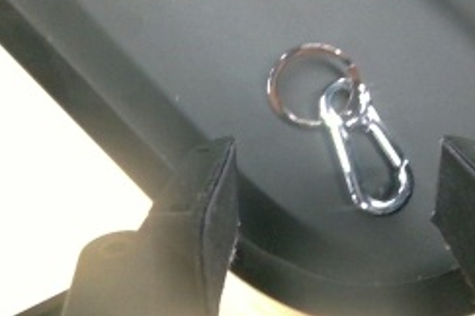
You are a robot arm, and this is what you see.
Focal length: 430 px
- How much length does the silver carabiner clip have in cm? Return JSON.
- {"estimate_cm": 5.1}
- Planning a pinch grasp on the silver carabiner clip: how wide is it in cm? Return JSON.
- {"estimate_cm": 1.9}
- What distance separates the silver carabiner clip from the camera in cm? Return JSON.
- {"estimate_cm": 14.9}
